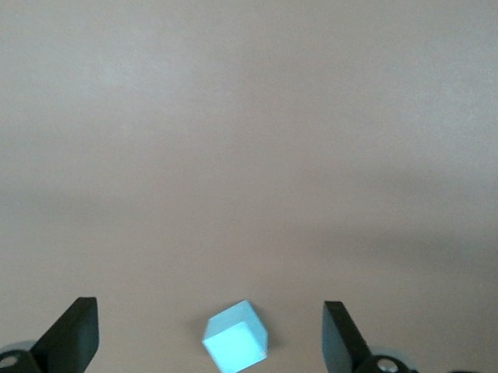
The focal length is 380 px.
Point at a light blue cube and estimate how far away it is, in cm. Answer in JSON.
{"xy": [235, 337], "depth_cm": 48.4}
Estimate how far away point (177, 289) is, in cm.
54.5
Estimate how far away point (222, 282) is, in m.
0.538
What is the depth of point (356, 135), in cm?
49.2
